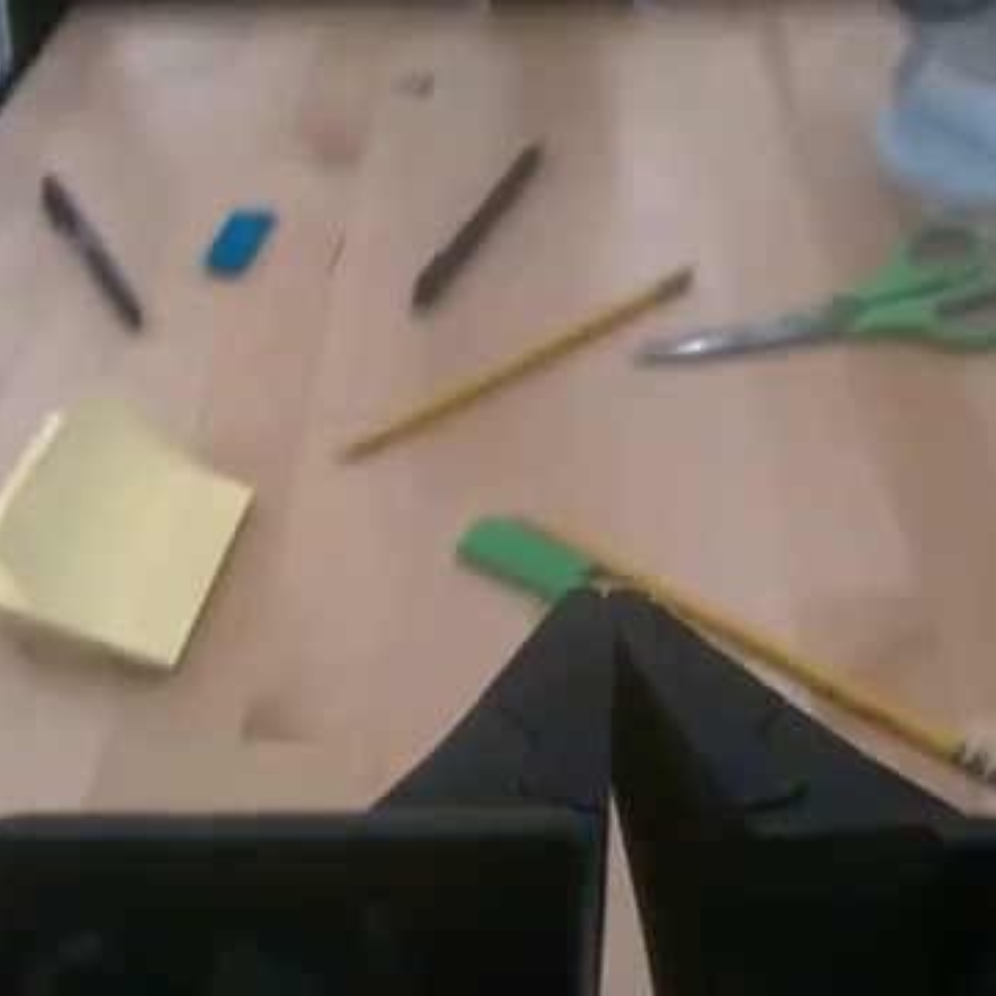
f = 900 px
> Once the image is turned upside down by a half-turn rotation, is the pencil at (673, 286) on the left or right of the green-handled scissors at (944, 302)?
right
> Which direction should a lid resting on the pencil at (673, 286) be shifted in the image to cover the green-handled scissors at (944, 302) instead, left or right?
right
